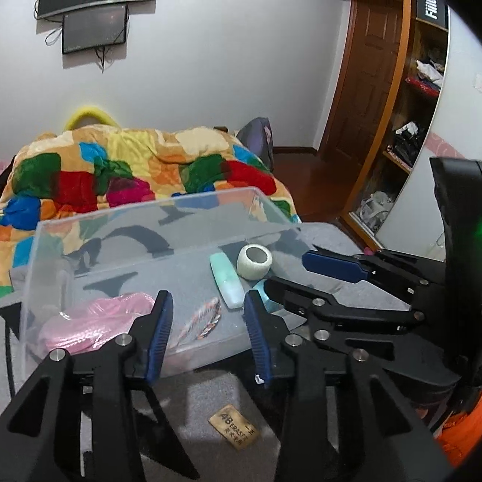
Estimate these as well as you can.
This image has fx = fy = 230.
> To reach the brown eraser at column 234, row 432, which is stationary, would the white tape roll at column 254, row 261 move closer to the camera or farther from the camera?
closer
> To be at the brown eraser at column 234, row 432, must the mint tube at column 226, row 284 go farther from the camera or closer to it?
closer
> Does the white tape roll at column 254, row 261 exceed the width that fits between gripper fingers opened to 17 mm?
yes
> Relative to the photo, should the brown eraser at column 234, row 432 be pushed down or up so it arrives at the white tape roll at column 254, row 261?
up
> vertically in the picture, does the brown eraser at column 234, row 432 go down or up to reach the mint tube at column 226, row 284?
up
